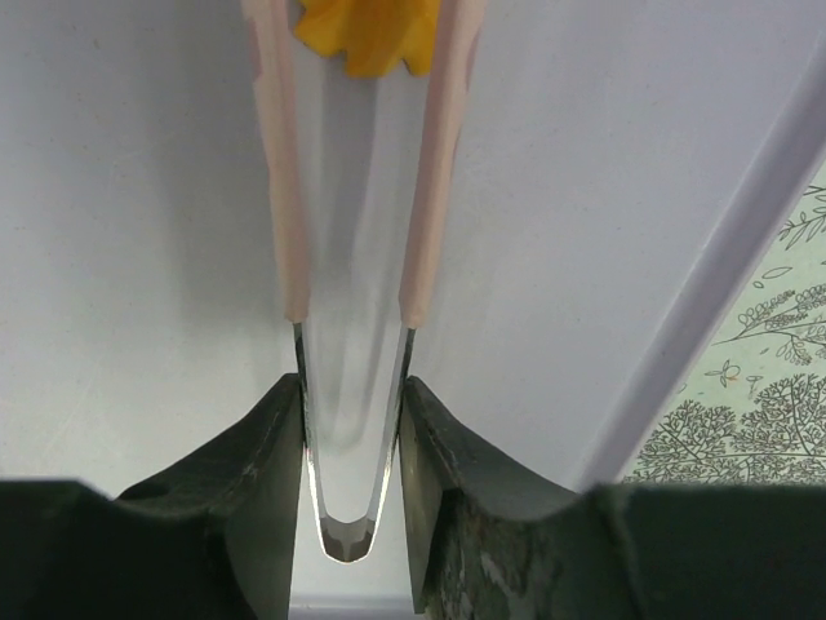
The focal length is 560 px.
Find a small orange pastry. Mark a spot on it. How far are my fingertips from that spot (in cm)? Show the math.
Where the fingertips would meet: at (352, 385), depth ≈ 14.9 cm
Small orange pastry: at (382, 31), depth ≈ 12.1 cm
Ahead = object depth - fingertip depth = 12.1 - 14.9 = -2.8 cm
Right of the fingertips ≈ 0.7 cm
Down from the fingertips ≈ -8.0 cm
Straight-line distance = sqrt(ahead^2 + right^2 + down^2) = sqrt((-2.8)^2 + 0.7^2 + (-8.0)^2) = 8.5 cm
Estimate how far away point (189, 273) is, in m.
0.152
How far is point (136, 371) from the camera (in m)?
0.167
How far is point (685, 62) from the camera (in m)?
0.136
